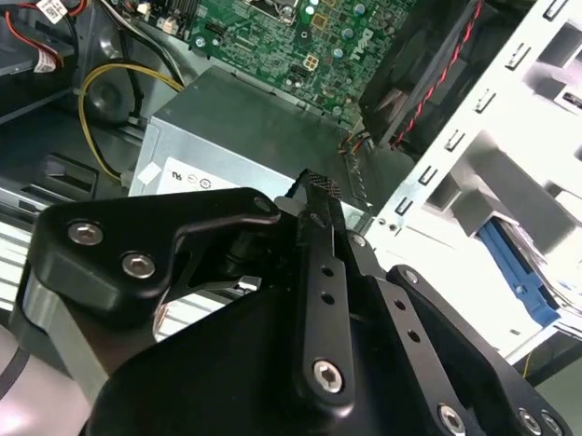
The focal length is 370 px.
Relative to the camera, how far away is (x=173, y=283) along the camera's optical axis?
9.5cm

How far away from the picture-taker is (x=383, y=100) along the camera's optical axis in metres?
0.23

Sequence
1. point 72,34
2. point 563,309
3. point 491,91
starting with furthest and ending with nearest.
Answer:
1. point 72,34
2. point 563,309
3. point 491,91

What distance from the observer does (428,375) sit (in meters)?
0.07

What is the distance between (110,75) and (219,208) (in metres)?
0.30

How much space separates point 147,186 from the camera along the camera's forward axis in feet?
0.73

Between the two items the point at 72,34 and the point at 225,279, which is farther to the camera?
the point at 72,34

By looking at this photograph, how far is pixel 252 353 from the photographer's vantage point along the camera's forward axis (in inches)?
2.87

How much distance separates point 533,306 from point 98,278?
308mm

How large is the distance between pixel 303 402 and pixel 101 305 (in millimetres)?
40

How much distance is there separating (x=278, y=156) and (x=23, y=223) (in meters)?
0.17

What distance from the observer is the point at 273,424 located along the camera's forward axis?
0.06m

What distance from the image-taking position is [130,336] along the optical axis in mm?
70

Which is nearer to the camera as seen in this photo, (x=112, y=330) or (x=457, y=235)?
(x=112, y=330)

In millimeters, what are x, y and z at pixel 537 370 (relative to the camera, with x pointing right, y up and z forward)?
(1211, -749, 1803)

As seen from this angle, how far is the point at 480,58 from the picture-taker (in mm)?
170

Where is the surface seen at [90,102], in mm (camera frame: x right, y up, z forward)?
(-189, 109, 345)

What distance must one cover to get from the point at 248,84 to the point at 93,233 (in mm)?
285

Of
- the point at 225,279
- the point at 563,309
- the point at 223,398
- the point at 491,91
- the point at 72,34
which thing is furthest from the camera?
the point at 72,34

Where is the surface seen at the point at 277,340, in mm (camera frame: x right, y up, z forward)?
(-3, -26, 79)

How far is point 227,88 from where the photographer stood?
0.30 metres

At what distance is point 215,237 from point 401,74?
0.570ft

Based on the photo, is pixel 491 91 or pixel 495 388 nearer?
pixel 495 388
